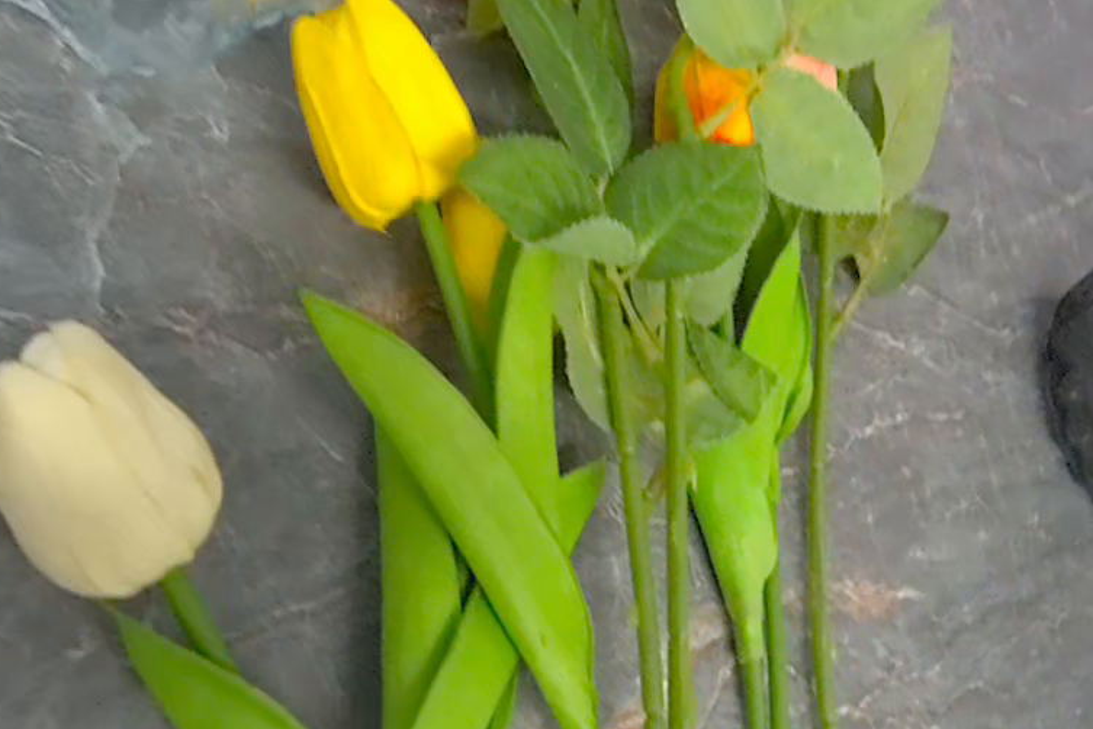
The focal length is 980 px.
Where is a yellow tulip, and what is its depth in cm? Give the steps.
Pixel: (385, 115)
Opposite edges: (310, 137), (443, 66)
Span in the image = sqrt((443 - 310)^2 + (137 - 66)^2) = 151 px
Actual span ≈ 3.1 cm
Depth = focal length * actual span / span in the image = 980 * 3.1 / 151 = 20.1 cm
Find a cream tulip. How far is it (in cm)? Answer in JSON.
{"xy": [95, 461], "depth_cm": 16.1}
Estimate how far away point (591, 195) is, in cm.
22.0
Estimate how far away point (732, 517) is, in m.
0.257
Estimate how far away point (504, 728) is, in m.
0.207
